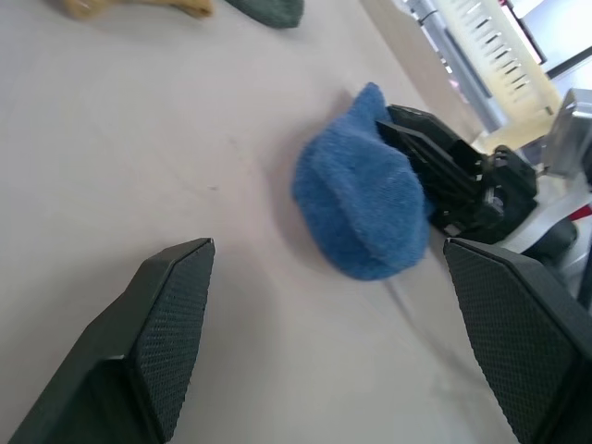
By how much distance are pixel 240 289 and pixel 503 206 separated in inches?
6.51

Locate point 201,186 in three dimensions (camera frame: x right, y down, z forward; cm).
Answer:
(-3.2, -1.3, 12.1)

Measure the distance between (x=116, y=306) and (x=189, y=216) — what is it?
0.048 metres

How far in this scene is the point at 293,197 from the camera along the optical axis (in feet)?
0.498

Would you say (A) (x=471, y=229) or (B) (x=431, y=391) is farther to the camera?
(A) (x=471, y=229)

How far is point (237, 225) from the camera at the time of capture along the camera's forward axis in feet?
0.405

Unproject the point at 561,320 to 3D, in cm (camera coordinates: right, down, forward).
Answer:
(4.5, 1.6, 6.1)

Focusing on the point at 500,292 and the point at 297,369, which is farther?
the point at 297,369

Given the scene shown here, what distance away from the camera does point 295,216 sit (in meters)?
0.147

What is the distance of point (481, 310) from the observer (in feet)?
0.269

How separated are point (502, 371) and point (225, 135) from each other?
11.6 centimetres

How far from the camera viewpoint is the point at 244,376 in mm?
96

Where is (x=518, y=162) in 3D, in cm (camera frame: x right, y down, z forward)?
(12.9, -3.6, 21.1)

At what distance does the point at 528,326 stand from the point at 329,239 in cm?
8.8

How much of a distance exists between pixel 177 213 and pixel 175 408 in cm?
5.6

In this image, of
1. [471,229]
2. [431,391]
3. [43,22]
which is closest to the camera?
[43,22]

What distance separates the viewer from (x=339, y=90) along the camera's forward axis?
0.779ft

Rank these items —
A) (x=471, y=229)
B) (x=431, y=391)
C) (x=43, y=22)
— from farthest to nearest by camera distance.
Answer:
(x=471, y=229) > (x=431, y=391) > (x=43, y=22)

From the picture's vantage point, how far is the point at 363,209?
0.477ft

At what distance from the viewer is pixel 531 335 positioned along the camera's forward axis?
65 mm

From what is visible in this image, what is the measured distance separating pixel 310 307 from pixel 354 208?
43 millimetres

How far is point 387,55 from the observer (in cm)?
37.4
